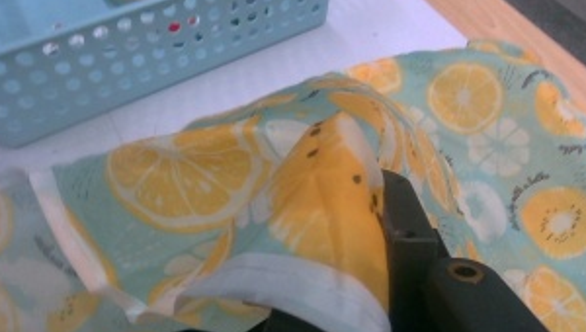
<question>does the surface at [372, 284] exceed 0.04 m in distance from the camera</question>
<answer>Yes</answer>
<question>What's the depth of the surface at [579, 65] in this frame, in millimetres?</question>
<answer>390 mm</answer>
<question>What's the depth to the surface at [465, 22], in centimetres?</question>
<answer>41.9 cm</answer>
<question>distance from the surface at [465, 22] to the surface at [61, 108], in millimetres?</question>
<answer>366 mm</answer>
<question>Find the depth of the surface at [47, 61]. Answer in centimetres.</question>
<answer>26.9 cm</answer>
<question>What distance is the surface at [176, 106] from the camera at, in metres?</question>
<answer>0.332 m</answer>
